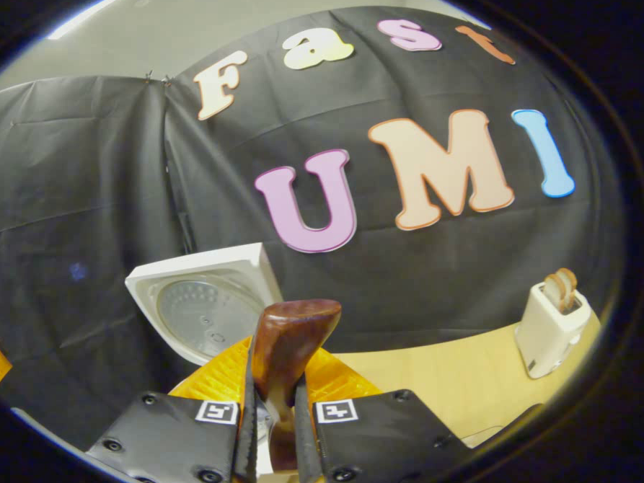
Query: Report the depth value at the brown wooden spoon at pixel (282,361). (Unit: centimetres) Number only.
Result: 7.8
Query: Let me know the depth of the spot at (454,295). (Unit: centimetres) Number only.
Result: 58.3
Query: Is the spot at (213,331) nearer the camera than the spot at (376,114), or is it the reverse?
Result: spot at (213,331)
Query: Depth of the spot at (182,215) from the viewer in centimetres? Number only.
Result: 71.6
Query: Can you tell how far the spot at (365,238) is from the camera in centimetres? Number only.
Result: 62.4
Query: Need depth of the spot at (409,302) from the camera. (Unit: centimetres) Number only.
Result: 62.7
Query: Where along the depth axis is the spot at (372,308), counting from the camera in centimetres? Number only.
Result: 66.1
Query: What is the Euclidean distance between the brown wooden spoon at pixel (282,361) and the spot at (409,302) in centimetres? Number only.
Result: 63.1
